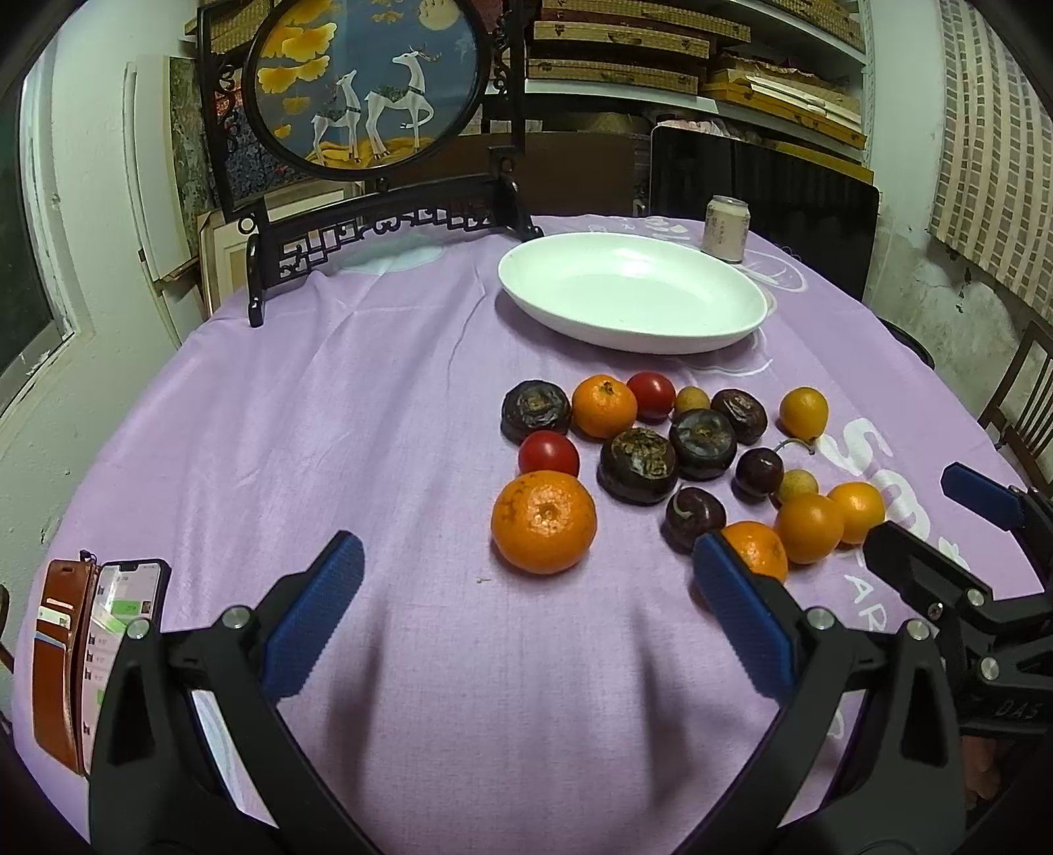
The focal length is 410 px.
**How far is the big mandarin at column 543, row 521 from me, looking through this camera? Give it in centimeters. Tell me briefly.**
The depth of the big mandarin at column 543, row 521 is 15.7 cm.

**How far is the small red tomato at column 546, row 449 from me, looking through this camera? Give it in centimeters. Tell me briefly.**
The depth of the small red tomato at column 546, row 449 is 19.2 cm.

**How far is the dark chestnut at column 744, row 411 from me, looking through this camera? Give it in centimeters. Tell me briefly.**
The depth of the dark chestnut at column 744, row 411 is 22.5 cm.

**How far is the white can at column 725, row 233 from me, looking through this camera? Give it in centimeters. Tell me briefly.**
The depth of the white can at column 725, row 233 is 47.1 cm.

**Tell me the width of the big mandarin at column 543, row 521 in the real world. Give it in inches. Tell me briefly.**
The big mandarin at column 543, row 521 is approximately 1.7 in in width.

